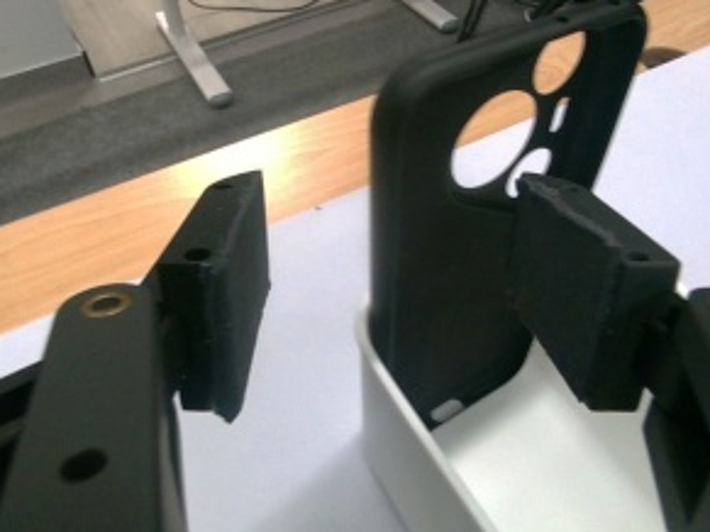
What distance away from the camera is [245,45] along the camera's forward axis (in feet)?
5.349

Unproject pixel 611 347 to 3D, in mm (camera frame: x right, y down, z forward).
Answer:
(41, 13, 84)

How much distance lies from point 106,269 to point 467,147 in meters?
0.233

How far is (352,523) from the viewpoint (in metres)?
0.205

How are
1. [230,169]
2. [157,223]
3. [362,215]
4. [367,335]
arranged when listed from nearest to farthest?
[367,335]
[362,215]
[157,223]
[230,169]

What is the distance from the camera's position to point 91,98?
4.772 feet

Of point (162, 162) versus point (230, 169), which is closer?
point (230, 169)

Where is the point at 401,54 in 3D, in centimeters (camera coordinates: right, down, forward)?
(14.2, -64.8, 161.7)

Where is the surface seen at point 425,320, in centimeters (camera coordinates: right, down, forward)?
(2.1, 1.7, 16.1)

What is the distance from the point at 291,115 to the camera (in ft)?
4.678

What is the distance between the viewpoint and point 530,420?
0.228 meters

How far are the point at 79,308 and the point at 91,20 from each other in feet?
6.485

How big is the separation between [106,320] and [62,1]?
84.24 inches

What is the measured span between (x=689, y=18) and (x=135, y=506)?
1.997ft

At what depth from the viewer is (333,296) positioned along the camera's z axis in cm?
27.2

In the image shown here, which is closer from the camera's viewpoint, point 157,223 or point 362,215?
point 362,215

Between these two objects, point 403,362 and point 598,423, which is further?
point 598,423

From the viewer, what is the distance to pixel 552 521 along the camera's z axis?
0.673ft

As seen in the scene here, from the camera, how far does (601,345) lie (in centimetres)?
8.4

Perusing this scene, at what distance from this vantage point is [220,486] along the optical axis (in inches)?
8.37

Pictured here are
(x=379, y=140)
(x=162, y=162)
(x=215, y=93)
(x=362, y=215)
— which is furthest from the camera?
(x=215, y=93)

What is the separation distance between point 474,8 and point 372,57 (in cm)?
42.2

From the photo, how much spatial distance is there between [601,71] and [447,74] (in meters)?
0.056
